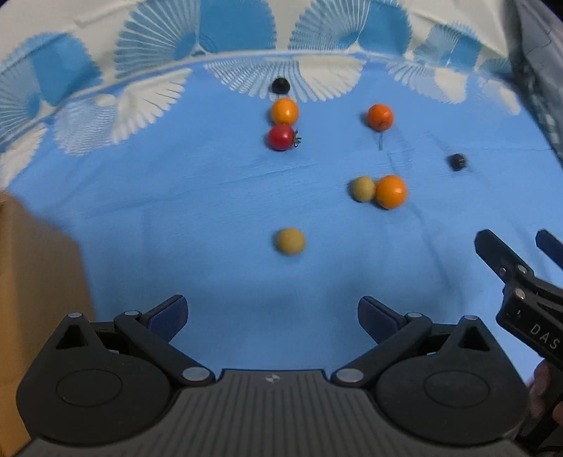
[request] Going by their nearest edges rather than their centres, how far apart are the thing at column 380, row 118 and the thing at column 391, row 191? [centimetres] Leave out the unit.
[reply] 9.1
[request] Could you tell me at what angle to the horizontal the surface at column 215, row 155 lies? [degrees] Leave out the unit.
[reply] 0
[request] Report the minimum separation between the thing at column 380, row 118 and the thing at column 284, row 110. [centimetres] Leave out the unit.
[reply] 9.8
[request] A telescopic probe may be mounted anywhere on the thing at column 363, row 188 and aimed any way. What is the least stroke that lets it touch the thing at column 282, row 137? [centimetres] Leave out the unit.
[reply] 8.2
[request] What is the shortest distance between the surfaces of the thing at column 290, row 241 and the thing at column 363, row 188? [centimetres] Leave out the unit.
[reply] 8.0
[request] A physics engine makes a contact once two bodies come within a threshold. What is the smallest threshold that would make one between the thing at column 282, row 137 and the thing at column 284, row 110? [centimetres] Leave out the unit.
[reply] 1.3
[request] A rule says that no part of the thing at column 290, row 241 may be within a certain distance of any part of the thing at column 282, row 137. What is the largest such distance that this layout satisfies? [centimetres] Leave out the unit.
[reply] 10.3
